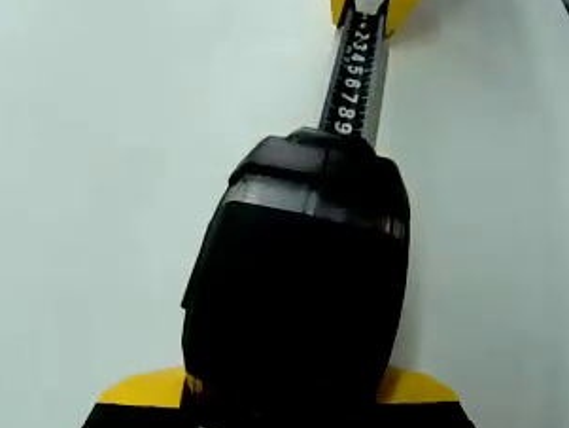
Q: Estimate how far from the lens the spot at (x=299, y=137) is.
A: 0.090 m
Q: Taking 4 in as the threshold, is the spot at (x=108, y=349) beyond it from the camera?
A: yes
